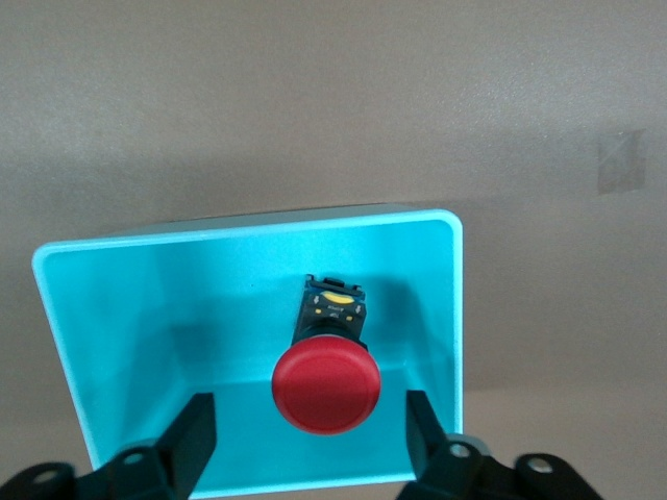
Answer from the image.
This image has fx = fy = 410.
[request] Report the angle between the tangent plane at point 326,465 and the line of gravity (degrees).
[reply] 5°
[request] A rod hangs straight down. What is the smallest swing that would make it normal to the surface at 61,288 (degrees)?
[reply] 84°
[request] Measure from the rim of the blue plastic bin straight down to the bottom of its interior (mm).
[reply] 69 mm
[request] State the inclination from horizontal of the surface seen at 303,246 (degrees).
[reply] 1°
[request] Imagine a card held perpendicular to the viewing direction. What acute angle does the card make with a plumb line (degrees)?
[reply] 75°
